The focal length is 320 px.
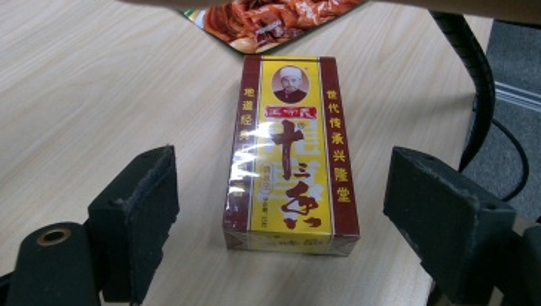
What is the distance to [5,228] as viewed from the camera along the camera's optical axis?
6.24 inches

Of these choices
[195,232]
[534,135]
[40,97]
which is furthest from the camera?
[534,135]

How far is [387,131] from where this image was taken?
0.202m

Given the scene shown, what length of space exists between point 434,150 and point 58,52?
0.916 feet

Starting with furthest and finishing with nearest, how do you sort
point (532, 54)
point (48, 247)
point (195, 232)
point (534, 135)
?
point (532, 54), point (534, 135), point (195, 232), point (48, 247)

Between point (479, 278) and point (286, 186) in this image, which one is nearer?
point (479, 278)

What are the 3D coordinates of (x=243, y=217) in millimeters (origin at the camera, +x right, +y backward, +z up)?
(-12, -139, -28)

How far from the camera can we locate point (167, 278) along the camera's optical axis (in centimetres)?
14.7

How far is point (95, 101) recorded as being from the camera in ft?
0.697

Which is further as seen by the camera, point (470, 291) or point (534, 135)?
point (534, 135)

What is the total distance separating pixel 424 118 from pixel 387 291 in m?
0.114

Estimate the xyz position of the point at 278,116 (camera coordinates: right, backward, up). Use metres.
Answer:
(0.004, -0.175, 0.020)

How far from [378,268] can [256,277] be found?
0.186ft

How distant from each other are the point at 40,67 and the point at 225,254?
205 mm

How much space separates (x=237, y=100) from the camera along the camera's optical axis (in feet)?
0.706

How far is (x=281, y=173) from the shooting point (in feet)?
0.503

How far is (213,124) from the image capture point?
0.203 meters

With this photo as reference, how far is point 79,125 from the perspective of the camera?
7.87 inches

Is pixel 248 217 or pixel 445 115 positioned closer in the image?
pixel 248 217

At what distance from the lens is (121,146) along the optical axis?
191mm

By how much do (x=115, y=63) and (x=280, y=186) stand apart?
17.1cm

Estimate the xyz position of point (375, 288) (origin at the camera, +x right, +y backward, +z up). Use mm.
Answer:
(47, -147, -61)

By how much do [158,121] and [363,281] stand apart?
149 millimetres
